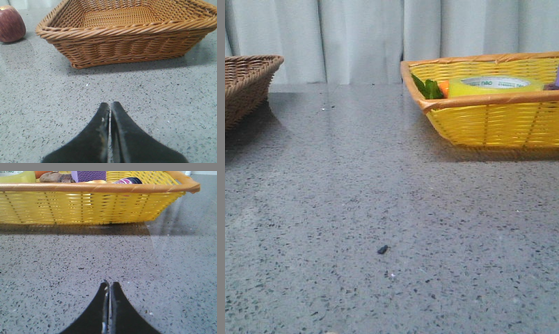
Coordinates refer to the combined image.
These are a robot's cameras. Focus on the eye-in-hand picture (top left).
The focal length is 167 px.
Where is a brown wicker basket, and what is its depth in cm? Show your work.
Location: (129, 30)
Edges: (36, 34), (206, 34)
Span in pixels = 206 - 36 = 170 px
Physical span ≈ 20.7 cm
Distance from the camera = focal length × physical span / span in pixels = 167 × 20.7 / 170 = 20.3 cm
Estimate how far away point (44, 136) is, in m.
0.16
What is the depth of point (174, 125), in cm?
15.7
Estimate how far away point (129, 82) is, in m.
0.22
